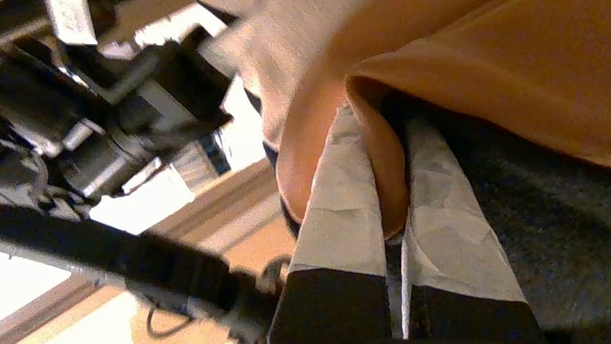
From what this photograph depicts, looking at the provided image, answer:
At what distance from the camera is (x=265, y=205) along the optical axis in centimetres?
169.6

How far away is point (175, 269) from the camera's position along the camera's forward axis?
1.973 ft

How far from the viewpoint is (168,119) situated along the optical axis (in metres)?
0.344

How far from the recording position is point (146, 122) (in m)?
0.353

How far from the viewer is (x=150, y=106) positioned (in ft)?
1.121

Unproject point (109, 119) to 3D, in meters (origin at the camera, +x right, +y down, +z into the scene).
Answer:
(-0.151, -0.041, 0.364)

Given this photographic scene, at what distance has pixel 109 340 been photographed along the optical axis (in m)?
1.629

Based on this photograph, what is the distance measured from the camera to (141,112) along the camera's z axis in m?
0.348

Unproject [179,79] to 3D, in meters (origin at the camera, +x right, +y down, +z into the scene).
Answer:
(-0.089, -0.066, 0.331)

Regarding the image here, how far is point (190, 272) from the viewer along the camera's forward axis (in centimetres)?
60.8

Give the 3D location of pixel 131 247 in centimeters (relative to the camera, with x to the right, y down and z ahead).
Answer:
(-21.2, 9.1, 58.4)

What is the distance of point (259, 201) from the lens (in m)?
1.697
